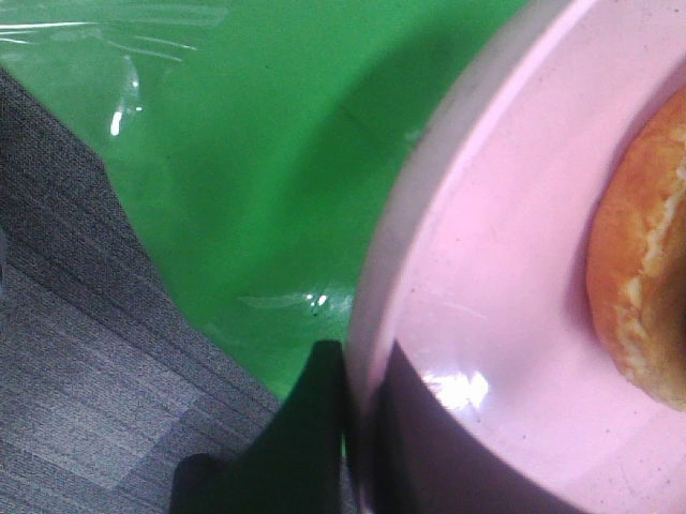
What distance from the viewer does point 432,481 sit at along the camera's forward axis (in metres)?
0.066

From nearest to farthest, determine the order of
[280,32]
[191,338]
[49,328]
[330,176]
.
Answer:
[280,32]
[330,176]
[49,328]
[191,338]

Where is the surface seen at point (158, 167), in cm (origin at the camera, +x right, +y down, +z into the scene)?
(-6.8, -2.6, 19.8)

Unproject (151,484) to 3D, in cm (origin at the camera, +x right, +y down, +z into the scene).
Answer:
(-36.5, 47.1, 103.1)

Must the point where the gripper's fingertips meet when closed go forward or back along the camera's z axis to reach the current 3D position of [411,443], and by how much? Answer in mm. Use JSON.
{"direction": "back", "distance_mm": 44}

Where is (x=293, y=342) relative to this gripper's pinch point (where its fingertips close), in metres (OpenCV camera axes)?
(-0.024, 0.017, 0.128)

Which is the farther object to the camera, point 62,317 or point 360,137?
point 62,317

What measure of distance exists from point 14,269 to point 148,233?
2.457ft

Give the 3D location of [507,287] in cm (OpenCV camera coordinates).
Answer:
(3.8, 1.2, 12.6)

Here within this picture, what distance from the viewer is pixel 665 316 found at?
0.131 metres

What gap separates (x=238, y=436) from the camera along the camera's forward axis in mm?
1096

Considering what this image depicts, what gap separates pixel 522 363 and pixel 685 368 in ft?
0.141

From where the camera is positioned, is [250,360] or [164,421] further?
[164,421]

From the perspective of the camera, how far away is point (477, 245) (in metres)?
0.116

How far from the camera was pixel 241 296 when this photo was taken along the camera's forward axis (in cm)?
22.9

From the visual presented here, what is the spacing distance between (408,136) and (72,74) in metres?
0.138

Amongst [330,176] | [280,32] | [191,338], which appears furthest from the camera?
[191,338]

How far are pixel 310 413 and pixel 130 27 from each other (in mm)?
152

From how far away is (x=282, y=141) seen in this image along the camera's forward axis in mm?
218

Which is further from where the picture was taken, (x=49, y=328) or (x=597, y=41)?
(x=49, y=328)

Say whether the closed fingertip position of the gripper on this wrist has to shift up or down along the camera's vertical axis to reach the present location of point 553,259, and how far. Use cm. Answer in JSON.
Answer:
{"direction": "up", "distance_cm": 2.6}

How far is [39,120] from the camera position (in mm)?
771

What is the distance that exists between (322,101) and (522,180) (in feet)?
0.404

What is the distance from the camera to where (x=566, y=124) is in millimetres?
114

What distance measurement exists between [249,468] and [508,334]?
80 millimetres

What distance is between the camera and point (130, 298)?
0.909 meters

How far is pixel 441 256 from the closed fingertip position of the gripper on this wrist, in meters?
0.035
